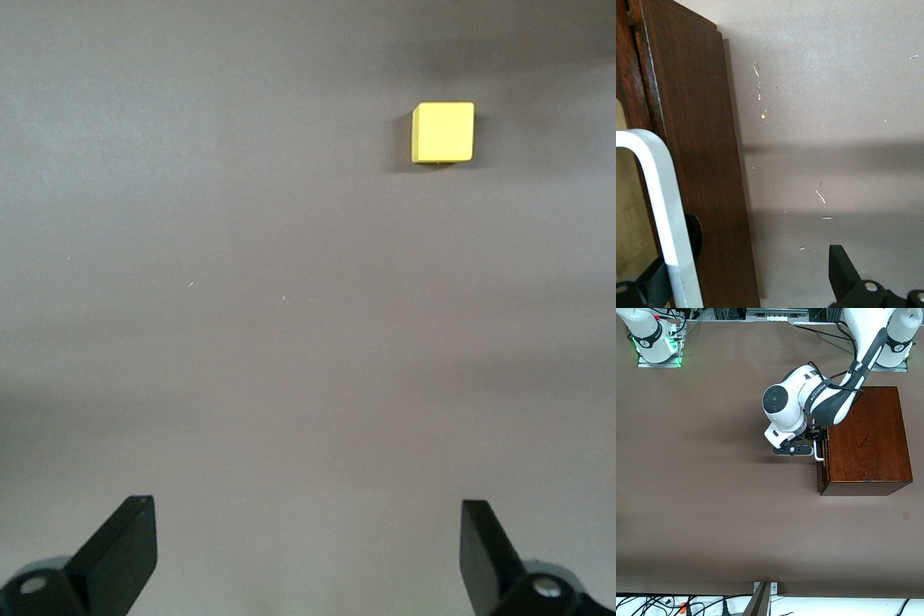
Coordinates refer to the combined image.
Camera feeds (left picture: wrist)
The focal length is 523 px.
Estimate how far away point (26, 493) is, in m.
0.614
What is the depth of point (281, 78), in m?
0.506
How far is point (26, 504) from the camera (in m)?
0.617
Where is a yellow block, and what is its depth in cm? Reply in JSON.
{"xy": [446, 133], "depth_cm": 47.1}
